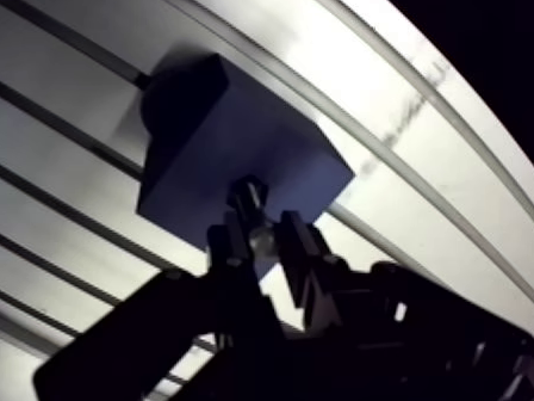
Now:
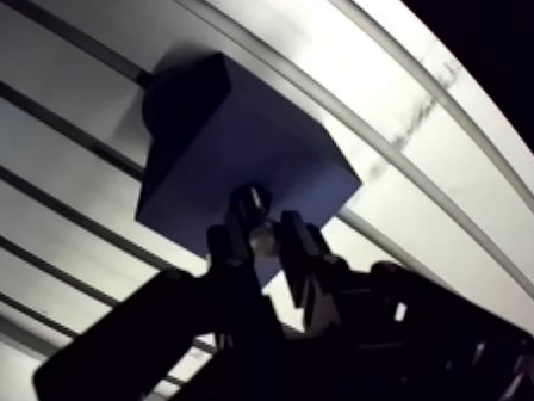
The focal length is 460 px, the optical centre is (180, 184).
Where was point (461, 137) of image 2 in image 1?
[451, 135]
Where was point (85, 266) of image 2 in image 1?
[85, 265]
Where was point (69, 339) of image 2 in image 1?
[70, 337]
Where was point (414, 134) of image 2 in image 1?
[404, 131]
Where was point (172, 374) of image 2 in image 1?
[173, 372]
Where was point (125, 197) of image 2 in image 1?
[125, 196]
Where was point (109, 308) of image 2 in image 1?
[109, 306]
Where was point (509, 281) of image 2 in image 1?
[502, 277]
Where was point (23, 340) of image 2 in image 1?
[23, 338]
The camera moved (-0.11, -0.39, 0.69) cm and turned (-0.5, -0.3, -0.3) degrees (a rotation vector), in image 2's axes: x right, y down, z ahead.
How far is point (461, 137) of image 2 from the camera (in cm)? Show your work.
Match in image 1: (451, 135)
Lens distortion: too large to triangulate
Depth by eye ≈ 25.7 cm
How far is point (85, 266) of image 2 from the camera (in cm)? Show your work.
Match in image 1: (85, 265)
Lens distortion: small
Corrected for the turn = (85, 265) rotated by (0.5, 0.3, 0.3) degrees = (87, 260)
Disparity in y = 260 - 266 = -6 px, too small to triangulate
Depth by eye ≈ 30.6 cm
